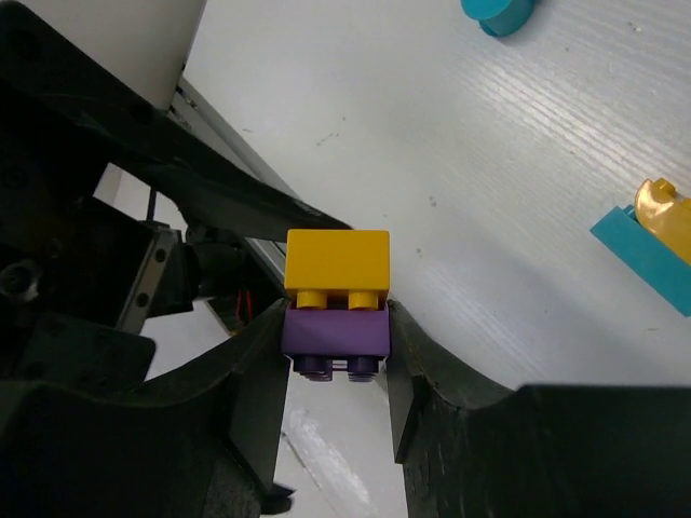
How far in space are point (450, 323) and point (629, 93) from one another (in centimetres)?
18.9

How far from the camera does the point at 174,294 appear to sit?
36.8 cm

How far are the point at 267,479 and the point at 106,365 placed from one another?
3.42 inches

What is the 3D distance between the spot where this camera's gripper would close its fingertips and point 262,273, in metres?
0.312

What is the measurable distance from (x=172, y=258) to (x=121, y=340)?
22.8 centimetres

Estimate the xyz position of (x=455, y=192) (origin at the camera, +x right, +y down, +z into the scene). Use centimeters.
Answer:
(7.5, -4.7, 31.7)

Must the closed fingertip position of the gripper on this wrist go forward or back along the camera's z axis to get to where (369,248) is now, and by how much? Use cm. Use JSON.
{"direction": "back", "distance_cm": 1.9}

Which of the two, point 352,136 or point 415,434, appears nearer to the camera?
point 415,434

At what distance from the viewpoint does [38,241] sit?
13.2 cm

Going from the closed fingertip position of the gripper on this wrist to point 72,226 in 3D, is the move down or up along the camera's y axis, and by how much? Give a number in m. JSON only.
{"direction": "up", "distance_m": 0.029}

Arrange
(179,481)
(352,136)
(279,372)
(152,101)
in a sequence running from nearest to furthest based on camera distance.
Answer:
1. (179,481)
2. (279,372)
3. (352,136)
4. (152,101)

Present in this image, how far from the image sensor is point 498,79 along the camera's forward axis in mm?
292

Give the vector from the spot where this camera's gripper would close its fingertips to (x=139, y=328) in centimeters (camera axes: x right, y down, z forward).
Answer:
(-8.1, 1.0, 2.1)

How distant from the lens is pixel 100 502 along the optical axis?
4.4cm

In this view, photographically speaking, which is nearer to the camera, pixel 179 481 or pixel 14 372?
pixel 179 481

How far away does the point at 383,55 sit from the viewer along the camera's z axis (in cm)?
34.9

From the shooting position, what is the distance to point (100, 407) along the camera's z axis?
0.042 m

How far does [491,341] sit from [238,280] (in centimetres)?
27.1

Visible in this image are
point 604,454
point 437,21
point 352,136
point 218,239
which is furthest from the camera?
point 218,239

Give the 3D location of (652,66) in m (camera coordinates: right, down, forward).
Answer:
(0.169, -0.108, 0.238)

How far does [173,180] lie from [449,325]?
9.54 inches

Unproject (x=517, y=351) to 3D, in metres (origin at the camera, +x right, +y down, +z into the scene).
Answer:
(0.113, 0.067, 0.294)

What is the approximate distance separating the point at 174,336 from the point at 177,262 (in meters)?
0.247

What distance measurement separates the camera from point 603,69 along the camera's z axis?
253 millimetres

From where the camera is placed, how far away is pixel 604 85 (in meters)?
0.253

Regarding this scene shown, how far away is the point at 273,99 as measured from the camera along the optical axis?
0.434 m

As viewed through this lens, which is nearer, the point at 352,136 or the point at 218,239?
the point at 352,136
